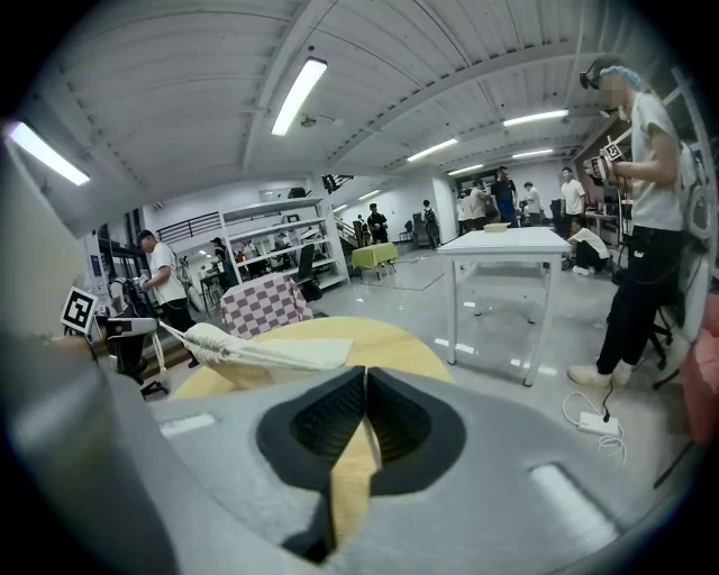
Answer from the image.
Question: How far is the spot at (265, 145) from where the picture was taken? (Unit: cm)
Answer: 233 cm

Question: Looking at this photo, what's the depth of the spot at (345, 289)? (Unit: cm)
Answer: 347 cm

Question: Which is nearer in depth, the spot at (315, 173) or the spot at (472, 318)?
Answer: the spot at (472, 318)

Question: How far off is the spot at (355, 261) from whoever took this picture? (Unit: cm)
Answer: 372 cm

